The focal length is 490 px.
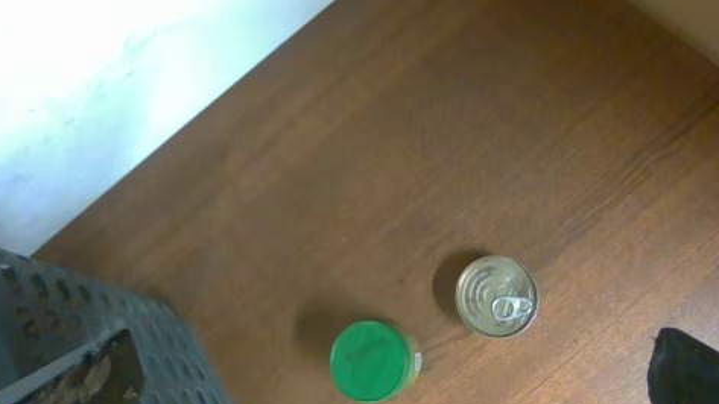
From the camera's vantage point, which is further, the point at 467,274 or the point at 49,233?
the point at 49,233

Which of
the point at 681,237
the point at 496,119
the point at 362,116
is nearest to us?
the point at 681,237

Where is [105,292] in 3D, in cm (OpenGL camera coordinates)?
(-22.3, -7.9, -45.7)

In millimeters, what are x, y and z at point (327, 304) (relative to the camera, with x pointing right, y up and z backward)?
(-32, -108, -532)

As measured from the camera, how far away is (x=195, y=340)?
1.827ft

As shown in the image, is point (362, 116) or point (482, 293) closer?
point (482, 293)

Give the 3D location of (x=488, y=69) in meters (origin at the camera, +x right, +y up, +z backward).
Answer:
(0.149, 0.153, -0.549)

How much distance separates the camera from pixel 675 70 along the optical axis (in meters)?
0.488

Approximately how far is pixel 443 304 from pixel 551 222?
13.7cm

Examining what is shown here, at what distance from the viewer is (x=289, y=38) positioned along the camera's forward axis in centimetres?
63.9

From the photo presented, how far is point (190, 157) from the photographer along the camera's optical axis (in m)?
0.632

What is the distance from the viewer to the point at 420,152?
54.7 centimetres

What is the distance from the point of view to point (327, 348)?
0.519m

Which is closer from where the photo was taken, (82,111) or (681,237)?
(681,237)

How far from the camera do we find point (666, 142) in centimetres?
47.3

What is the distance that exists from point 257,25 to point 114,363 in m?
0.568

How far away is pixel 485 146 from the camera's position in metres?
0.527

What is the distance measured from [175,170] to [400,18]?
13.34 inches

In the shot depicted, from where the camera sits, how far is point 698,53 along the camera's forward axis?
48.5cm

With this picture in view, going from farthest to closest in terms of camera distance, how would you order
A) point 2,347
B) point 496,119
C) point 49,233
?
point 49,233 > point 496,119 > point 2,347

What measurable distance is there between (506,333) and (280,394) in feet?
0.786

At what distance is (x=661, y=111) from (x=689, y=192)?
89mm

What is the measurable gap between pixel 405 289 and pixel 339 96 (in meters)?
0.244
